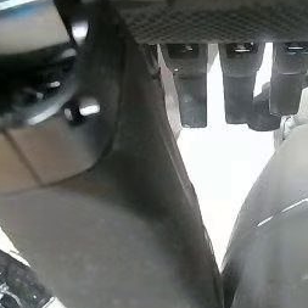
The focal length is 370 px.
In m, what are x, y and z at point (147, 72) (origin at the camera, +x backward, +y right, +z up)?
(-0.069, -0.001, 0.015)

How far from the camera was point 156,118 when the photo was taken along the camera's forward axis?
0.066 meters

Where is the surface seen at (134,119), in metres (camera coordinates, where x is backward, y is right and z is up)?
(-0.060, -0.003, 0.005)

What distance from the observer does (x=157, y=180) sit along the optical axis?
64mm

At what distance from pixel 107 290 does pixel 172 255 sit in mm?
15

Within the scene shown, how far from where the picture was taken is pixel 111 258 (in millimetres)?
68

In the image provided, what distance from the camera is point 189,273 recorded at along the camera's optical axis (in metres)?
0.075

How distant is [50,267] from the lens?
6.9cm

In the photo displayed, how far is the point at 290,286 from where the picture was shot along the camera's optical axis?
7.5 centimetres

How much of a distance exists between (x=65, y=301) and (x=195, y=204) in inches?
1.29

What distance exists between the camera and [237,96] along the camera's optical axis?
0.160 metres

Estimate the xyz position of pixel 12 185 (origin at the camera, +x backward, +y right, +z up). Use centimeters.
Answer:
(-5.9, -2.1, -0.5)

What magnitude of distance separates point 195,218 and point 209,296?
0.022 meters

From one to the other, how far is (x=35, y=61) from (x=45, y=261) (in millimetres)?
34

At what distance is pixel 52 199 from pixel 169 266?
2.6cm

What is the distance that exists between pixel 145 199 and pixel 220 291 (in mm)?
44

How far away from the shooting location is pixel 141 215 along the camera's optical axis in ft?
0.209

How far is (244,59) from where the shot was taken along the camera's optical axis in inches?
5.18
